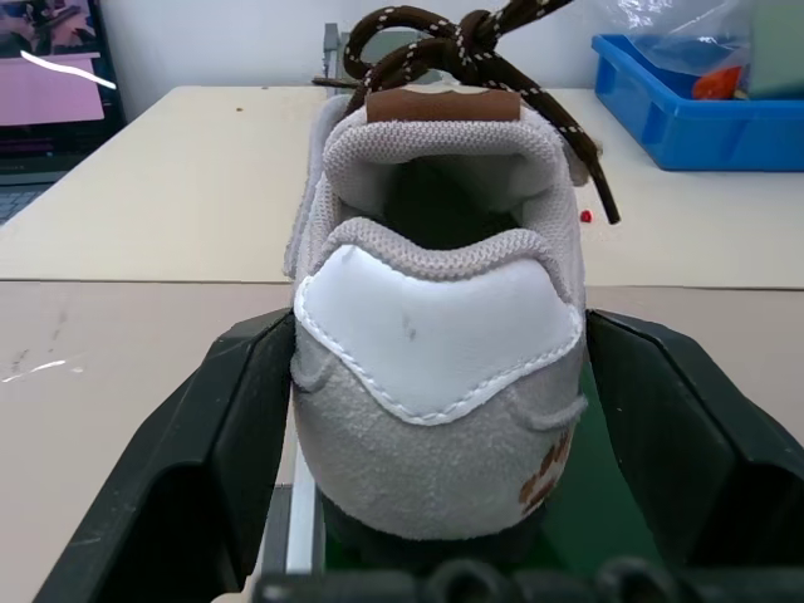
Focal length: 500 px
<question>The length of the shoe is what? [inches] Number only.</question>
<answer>3.1</answer>
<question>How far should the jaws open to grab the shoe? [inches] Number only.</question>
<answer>2.1</answer>
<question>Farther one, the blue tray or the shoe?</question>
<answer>blue tray</answer>
